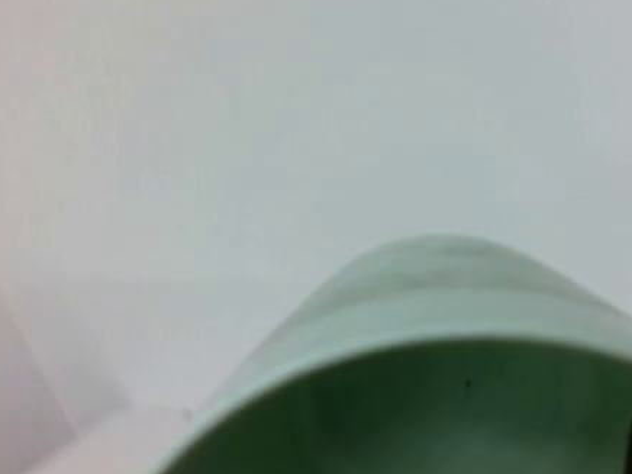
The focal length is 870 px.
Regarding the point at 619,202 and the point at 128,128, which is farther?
the point at 128,128

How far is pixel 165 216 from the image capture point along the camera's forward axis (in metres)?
0.675

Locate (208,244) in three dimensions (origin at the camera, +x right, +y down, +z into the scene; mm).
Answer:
(-82, 6, 668)

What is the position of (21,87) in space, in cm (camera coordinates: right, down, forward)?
(-22.5, -11.4, 68.1)

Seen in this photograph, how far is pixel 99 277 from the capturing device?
0.745m

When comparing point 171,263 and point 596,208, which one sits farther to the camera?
point 171,263

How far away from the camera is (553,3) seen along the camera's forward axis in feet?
1.521

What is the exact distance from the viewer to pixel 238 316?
2.262 feet

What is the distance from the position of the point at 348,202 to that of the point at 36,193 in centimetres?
29.1

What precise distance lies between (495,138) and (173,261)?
0.294m

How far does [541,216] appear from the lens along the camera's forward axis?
1.720 ft

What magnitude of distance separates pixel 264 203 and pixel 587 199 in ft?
0.743

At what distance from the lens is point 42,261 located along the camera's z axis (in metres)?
0.771

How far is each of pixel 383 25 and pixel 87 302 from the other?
0.392m

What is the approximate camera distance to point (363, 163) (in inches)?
22.30

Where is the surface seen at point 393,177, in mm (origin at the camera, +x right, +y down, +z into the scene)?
(50, -38, 561)

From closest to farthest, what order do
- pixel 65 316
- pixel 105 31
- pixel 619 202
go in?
pixel 619 202 < pixel 105 31 < pixel 65 316

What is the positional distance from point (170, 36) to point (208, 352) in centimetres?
26.7

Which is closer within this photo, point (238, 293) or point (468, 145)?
point (468, 145)

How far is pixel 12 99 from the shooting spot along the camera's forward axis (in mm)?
692

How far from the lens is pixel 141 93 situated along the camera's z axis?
62.7 centimetres

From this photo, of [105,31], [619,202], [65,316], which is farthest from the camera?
[65,316]

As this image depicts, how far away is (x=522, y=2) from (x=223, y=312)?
344 millimetres
